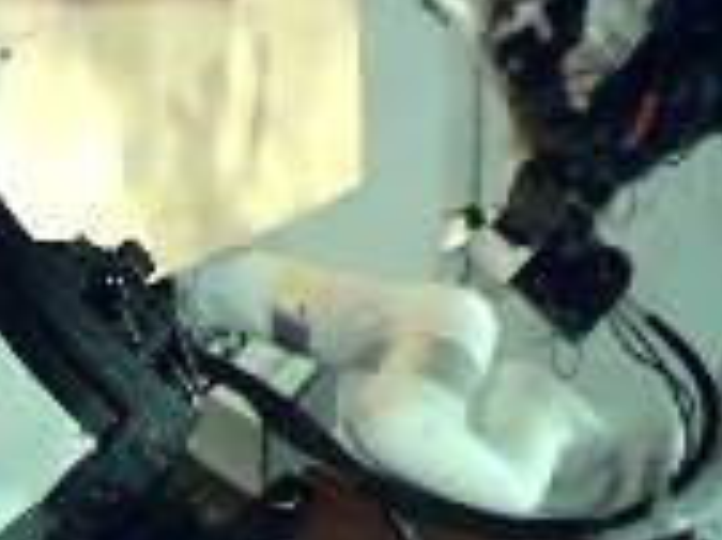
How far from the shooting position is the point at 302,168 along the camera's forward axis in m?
0.561

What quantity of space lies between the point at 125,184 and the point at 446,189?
38.36 inches

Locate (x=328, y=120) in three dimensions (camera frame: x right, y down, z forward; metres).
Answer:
(-0.041, -0.221, 0.603)

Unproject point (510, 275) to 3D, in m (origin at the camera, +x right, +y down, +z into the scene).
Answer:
(0.090, 0.008, 0.264)

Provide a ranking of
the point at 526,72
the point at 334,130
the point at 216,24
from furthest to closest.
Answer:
the point at 334,130 > the point at 216,24 > the point at 526,72

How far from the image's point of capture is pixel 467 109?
105.4 cm

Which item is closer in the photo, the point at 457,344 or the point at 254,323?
the point at 457,344

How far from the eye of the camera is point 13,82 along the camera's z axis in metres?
0.177

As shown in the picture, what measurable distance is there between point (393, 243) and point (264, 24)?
91.7 centimetres

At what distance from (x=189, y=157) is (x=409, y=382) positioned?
0.911ft

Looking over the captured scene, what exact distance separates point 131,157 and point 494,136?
3.178 ft

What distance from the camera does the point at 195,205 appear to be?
385 millimetres

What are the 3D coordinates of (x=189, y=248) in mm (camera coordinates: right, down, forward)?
(-167, -15, 397)

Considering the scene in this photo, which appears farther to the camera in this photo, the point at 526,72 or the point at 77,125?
the point at 77,125

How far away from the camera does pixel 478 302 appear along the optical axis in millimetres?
406

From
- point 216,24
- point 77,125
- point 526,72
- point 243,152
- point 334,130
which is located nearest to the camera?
point 526,72

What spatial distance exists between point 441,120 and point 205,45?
0.854 meters

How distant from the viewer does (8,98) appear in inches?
7.02

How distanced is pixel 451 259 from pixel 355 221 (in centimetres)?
30.0

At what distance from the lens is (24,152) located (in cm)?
20.5

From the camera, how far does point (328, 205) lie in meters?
1.296

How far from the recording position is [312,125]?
0.563 m

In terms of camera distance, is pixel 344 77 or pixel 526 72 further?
pixel 344 77
